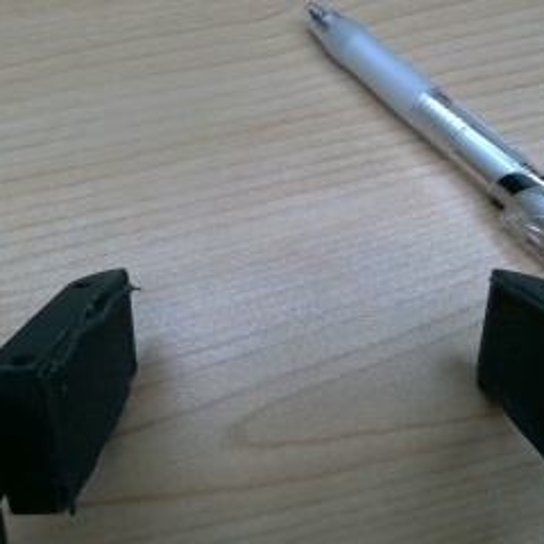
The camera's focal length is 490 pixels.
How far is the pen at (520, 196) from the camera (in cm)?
10.8
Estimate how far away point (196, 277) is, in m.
0.12
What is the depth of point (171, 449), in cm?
9.8
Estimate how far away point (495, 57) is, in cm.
15.4
